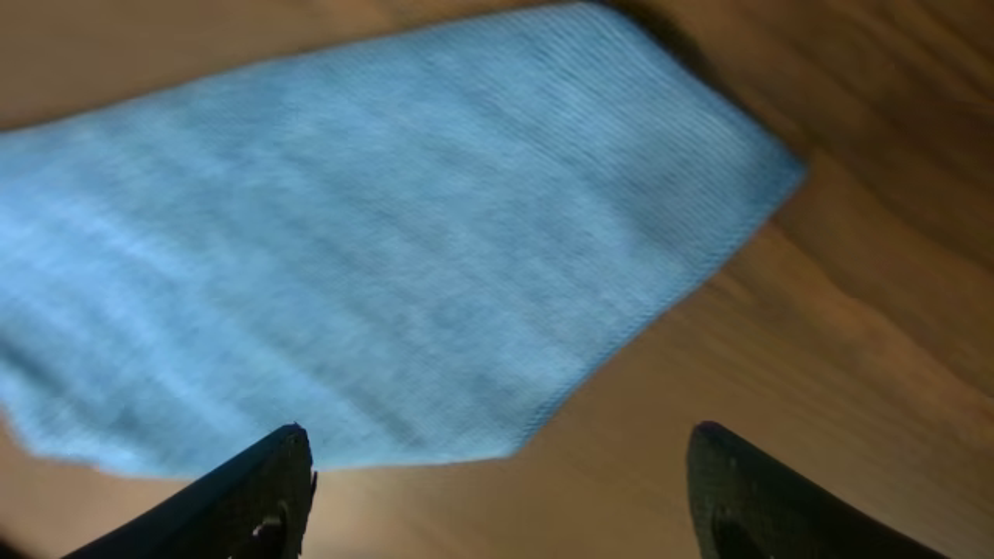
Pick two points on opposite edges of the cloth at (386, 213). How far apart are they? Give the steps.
Physical size: about 16.5 cm
Endpoints: (353, 45), (437, 462)
Size in the image = sqrt((437 - 353)^2 + (462 - 45)^2) = 425 px
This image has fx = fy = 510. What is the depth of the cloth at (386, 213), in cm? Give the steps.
Depth = focal length * physical size / size in the image = 510 * 16.5 / 425 = 19.8 cm
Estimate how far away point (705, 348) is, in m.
0.175
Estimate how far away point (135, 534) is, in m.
0.057
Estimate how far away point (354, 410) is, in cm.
21.6
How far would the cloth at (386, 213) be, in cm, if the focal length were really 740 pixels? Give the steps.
Depth = focal length * physical size / size in the image = 740 * 16.5 / 425 = 28.7 cm
